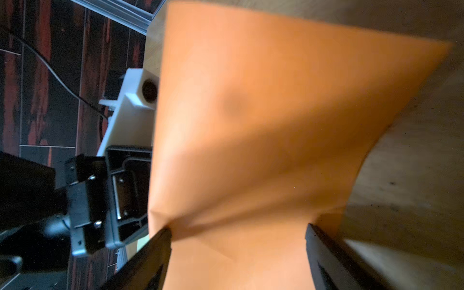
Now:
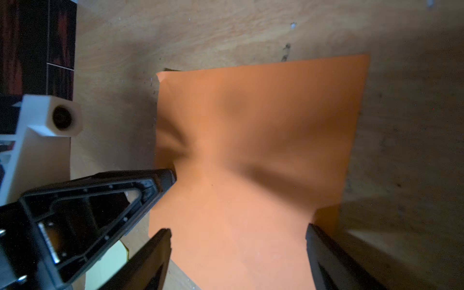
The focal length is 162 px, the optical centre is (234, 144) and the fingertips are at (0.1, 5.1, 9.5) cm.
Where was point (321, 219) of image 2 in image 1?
[322, 222]
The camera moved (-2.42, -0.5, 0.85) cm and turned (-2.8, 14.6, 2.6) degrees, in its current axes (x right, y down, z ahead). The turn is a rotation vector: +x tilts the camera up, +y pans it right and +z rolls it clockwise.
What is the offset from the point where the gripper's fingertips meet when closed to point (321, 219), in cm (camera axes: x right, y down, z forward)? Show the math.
Match in image 1: (322, 222)
Lens distortion: small
With the camera's turn undone = (322, 222) rotated by (2.8, -14.6, -2.6) degrees = (276, 203)
Shift in x = 276 - 321 = -45 px
Pixels from centre = 276 - 234 = 42 px
Depth = (focal length * move right - pixels from centre * move ahead) / shift = (162 * (-2.42) - 42 * 0.85) / (-45) = (-392.04 - 35.7) / (-45) = -427.74 / (-45) = 9.5 cm
Right of the camera ~ 5.1 cm
Down from the camera ~ 4.1 cm
From the fingertips = (right, down, depth) - fingertips = (5.1, 4.1, 9.5) - (0.1, 5.1, 9.5) = (5.0, -1.0, 0.0) cm
Between the fingers? no
